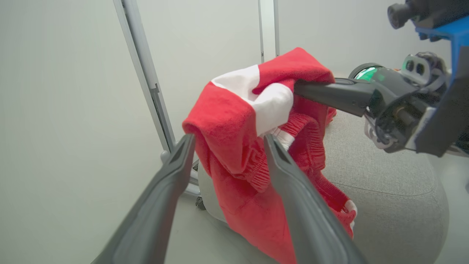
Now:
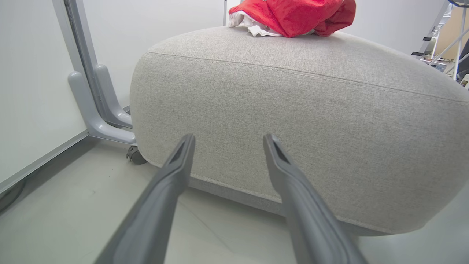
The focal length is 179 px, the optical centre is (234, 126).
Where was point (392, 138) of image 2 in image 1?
[357, 219]
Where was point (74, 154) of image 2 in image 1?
hidden
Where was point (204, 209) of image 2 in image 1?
[249, 250]
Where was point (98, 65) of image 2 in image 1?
[175, 141]
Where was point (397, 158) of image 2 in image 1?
[364, 233]
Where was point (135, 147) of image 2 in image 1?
[201, 198]
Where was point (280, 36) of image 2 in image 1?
[286, 135]
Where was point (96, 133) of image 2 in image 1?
hidden
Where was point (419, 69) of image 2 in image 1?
[383, 165]
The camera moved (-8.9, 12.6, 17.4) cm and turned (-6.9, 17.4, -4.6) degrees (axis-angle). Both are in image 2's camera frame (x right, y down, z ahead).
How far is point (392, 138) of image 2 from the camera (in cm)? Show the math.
Match in image 1: (357, 219)
Lens distortion: too large to triangulate
Depth ≈ 21.0 cm
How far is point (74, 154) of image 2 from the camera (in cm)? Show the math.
Match in image 1: hidden, so can't triangulate
Depth ≈ 51.8 cm
